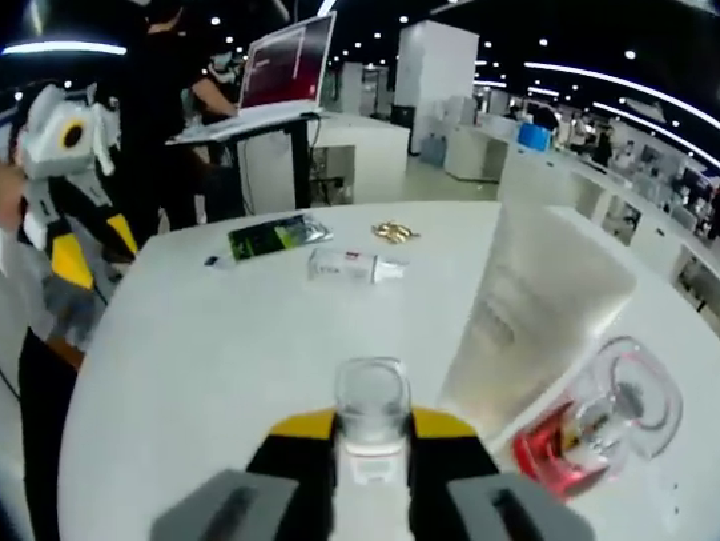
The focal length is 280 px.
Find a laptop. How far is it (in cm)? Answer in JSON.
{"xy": [286, 63], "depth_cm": 48.6}
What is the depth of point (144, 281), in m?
0.320
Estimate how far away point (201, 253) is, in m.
0.383
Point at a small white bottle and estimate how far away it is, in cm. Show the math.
Location: (328, 263)
Opposite edges: (309, 262), (402, 270)
Span in the image = sqrt((402 - 309)^2 + (270 - 262)^2) = 93 px
True span ≈ 11.5 cm
Depth = focal length * true span / span in the image = 280 * 11.5 / 93 = 34.6 cm
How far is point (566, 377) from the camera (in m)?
0.070
